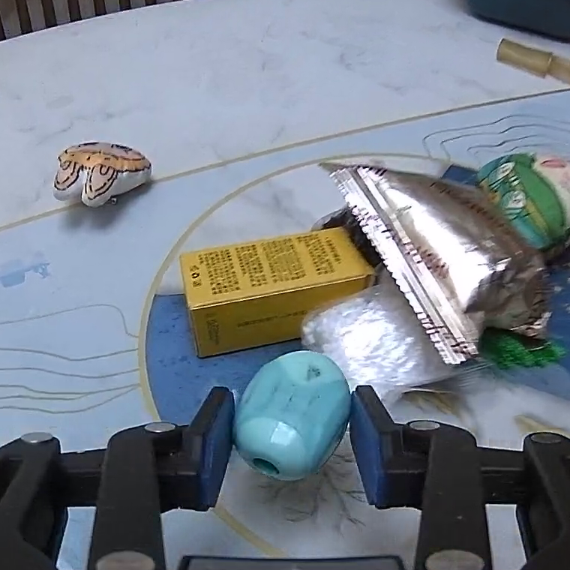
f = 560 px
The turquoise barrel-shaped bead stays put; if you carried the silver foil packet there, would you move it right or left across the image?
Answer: left
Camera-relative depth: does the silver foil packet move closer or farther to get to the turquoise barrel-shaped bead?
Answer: closer
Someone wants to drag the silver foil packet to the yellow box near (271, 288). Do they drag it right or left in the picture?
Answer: left
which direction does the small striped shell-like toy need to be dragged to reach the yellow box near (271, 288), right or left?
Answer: right
